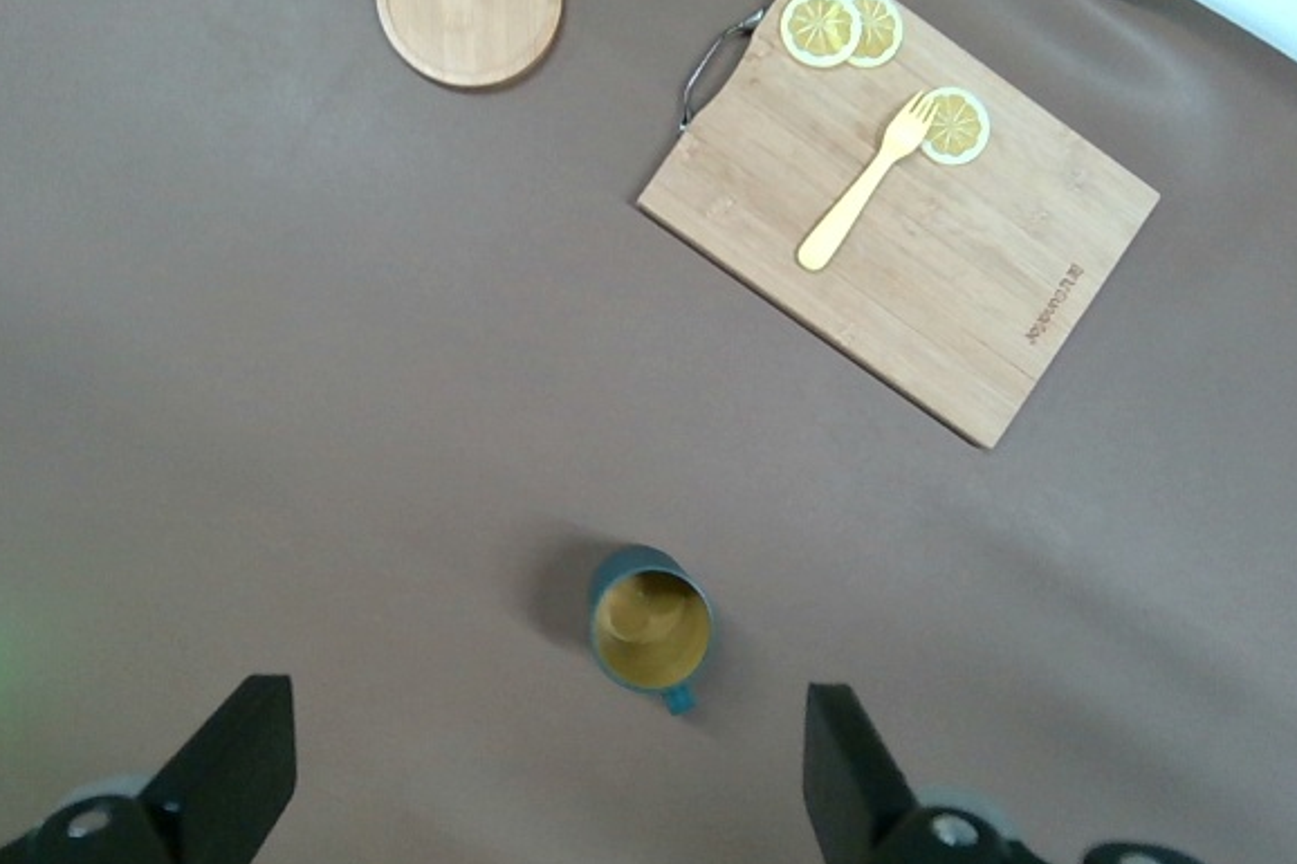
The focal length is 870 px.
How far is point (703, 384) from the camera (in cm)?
66.1
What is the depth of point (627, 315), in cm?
65.7
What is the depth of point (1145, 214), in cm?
66.4
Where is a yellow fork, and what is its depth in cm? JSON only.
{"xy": [862, 189], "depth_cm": 64.4}
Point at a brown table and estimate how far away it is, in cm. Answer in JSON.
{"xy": [221, 416], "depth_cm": 64.2}
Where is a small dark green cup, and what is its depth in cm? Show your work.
Position in the image: (649, 627)
Edges: (594, 603), (708, 649)
Span in the image = √((708 − 594)² + (649 − 603)²) = 123 px
Real span ≈ 9.1 cm
Depth = focal length × real span / span in the image = 870 × 9.1 / 123 = 64.4 cm
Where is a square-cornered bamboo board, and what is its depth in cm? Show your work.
Position in the image: (936, 256)
Edges: (799, 322), (981, 63)
Span in the image = √((981 − 799)² + (322 − 63)²) = 317 px
Real span ≈ 24.2 cm
Depth = focal length × real span / span in the image = 870 × 24.2 / 317 = 66.4 cm
